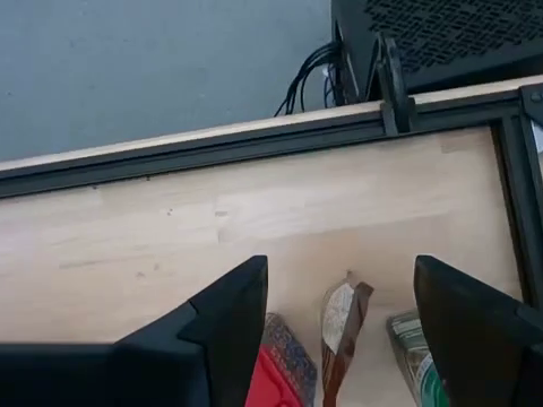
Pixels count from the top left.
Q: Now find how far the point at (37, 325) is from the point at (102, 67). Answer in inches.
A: around 45.2 inches
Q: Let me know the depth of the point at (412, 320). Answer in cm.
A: around 23.6 centimetres
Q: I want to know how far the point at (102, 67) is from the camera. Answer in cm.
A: around 125.5 centimetres
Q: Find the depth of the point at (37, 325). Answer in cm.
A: around 31.4 centimetres
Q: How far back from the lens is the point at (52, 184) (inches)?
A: around 12.2 inches
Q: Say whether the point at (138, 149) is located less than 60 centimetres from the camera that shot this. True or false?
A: true
